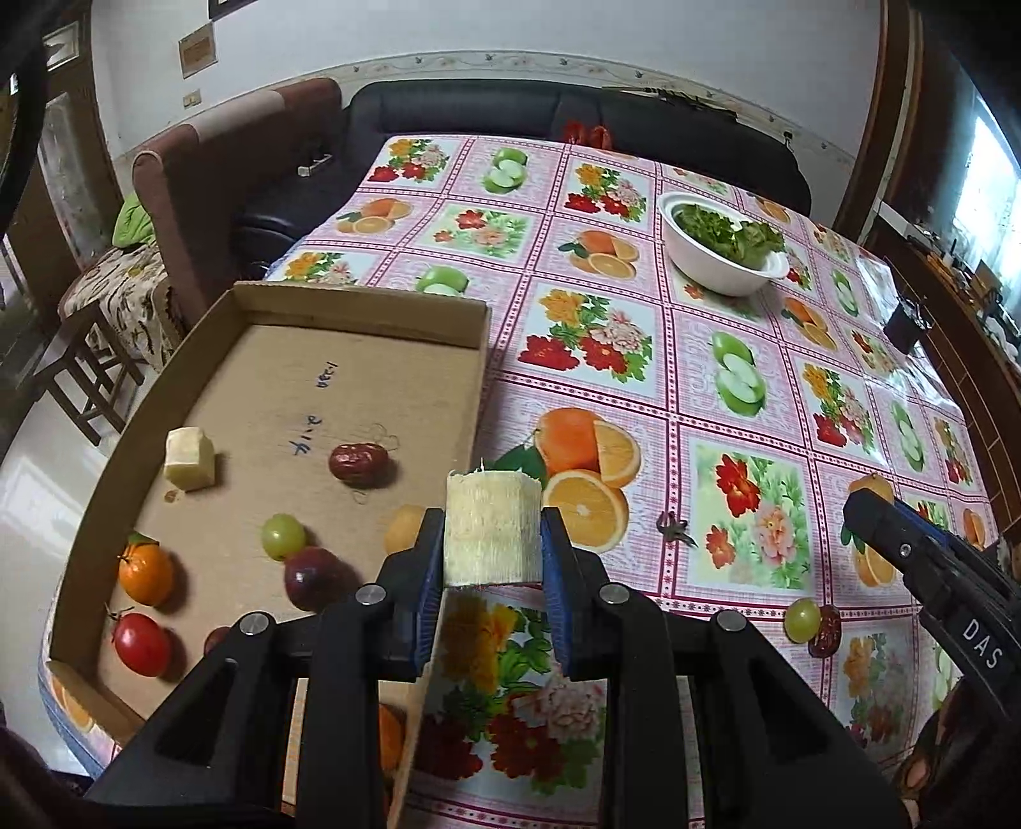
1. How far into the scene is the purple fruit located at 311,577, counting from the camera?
That's 14.3 centimeters.
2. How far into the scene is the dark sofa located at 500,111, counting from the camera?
That's 107.5 centimeters.
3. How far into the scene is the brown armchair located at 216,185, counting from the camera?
That's 85.0 centimeters.
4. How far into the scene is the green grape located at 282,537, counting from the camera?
That's 15.5 centimeters.
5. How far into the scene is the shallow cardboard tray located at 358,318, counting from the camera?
That's 25.6 centimeters.
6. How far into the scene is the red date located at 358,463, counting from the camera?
That's 18.5 centimeters.
